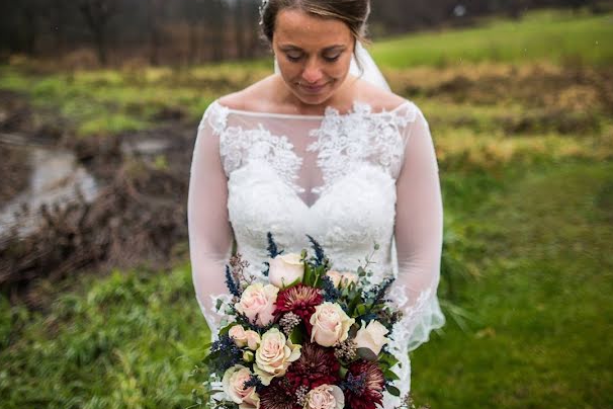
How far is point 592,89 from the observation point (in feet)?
41.2

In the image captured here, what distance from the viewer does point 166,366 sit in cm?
360

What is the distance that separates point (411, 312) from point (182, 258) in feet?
12.6

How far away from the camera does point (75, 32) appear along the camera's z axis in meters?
25.8

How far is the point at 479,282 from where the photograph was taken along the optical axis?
461 centimetres

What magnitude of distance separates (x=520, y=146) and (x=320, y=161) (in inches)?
296

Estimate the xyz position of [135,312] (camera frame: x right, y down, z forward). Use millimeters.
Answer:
(-1549, 971, 4348)

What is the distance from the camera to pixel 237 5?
28.6 meters

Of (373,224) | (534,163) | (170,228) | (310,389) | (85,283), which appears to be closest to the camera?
(310,389)

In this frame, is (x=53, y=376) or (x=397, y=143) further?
(x=53, y=376)

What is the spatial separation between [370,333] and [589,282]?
3886 millimetres

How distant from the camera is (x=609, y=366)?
134 inches

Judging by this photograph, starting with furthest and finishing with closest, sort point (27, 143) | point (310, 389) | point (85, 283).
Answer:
point (27, 143)
point (85, 283)
point (310, 389)

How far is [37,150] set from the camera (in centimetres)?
1028

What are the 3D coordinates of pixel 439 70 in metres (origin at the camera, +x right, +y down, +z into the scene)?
(5.28, -5.32, 18.37)

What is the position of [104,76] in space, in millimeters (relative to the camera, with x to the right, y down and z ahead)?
(-9441, -6021, 22198)

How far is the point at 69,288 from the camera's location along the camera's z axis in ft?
16.2

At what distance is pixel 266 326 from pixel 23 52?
119 feet

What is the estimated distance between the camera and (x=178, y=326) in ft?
13.9

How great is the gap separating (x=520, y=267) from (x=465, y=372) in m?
1.70

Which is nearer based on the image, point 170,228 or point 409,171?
point 409,171

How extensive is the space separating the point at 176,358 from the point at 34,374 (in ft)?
3.58

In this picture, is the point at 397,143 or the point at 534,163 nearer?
the point at 397,143
